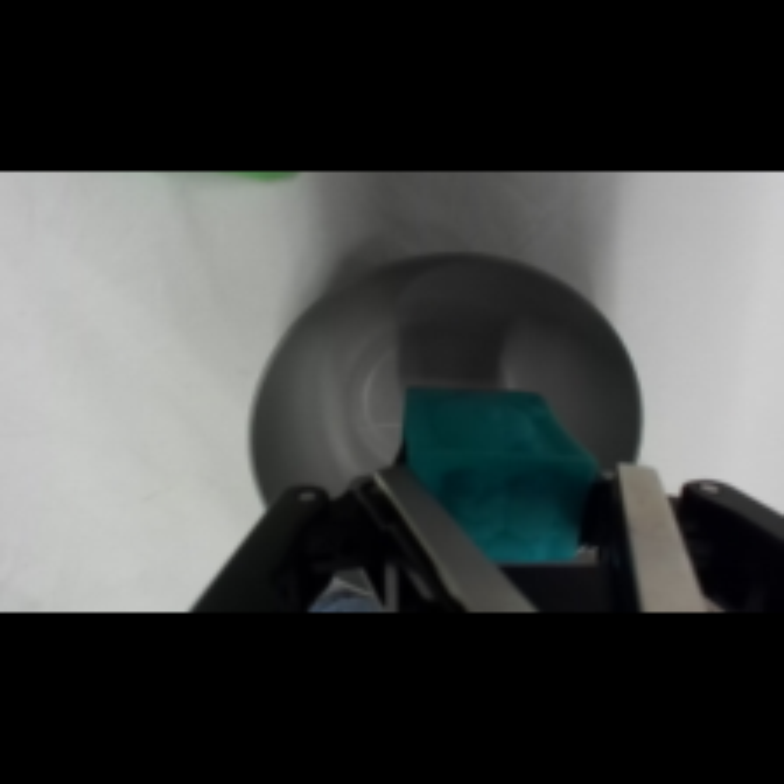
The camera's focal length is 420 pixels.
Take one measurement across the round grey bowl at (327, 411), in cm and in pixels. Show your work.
Actual span ≈ 14.6 cm
Opposite edges: (260, 386), (623, 352)
Span in pixels = √((623 − 260)² + (386 − 352)²) = 365 px
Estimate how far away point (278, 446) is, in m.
0.200
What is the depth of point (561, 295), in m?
0.157
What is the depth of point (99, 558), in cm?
27.8
